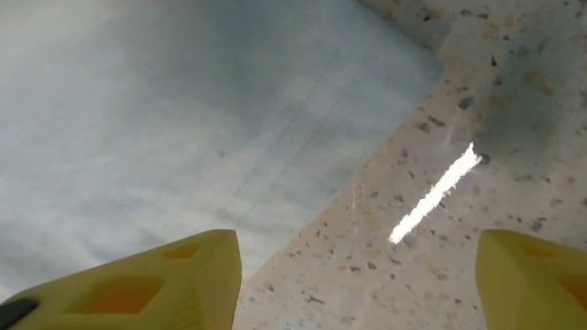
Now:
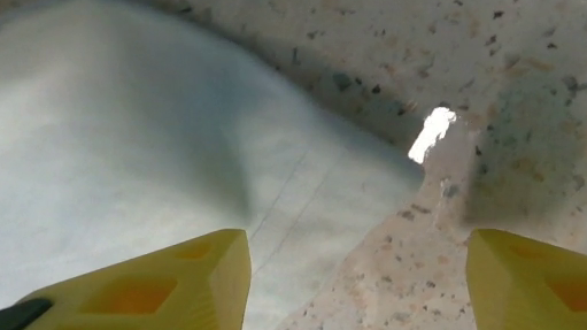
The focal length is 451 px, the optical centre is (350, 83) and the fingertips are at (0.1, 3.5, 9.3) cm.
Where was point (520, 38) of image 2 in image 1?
out of view
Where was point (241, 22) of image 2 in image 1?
out of view
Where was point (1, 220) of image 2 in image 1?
[53, 117]
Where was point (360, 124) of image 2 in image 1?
[391, 23]
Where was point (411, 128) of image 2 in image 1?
[435, 34]
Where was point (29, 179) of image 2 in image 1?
[85, 74]
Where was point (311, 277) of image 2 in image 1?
[330, 183]
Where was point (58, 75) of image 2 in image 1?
out of view
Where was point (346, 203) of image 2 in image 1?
[371, 105]
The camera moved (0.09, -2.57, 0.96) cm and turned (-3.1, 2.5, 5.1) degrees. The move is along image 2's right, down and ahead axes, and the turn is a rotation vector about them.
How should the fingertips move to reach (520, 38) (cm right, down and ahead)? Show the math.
Match in image 1: out of view, so can't triangulate
Depth ≈ 7.5 cm
Right of the camera = (x - centre x) · depth / focal length = (520 - 350) · 7.5 / 451 = 2.8 cm
Down from the camera = (y - centre y) · depth / focal length = (38 - 83) · 7.5 / 451 = -0.7 cm
From the fingertips = (right, down, depth) - fingertips = (2.8, -0.7, 7.5) - (0.1, 3.5, 9.3) = (2.7, -4.2, -1.8) cm
If I closed now, would that point be between the fingertips? no
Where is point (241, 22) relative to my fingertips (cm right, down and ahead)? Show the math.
Match in image 1: out of view, so can't triangulate
Depth ≈ 8.1 cm
Right of the camera = (x - centre x) · depth / focal length = (241 - 350) · 8.1 / 451 = -2.0 cm
Down from the camera = (y - centre y) · depth / focal length = (22 - 83) · 8.1 / 451 = -1.1 cm
From the fingertips = (right, down, depth) - fingertips = (-2.0, -1.1, 8.1) - (0.1, 3.5, 9.3) = (-2.1, -4.6, -1.2) cm
If I closed now, would that point be between the fingertips? no
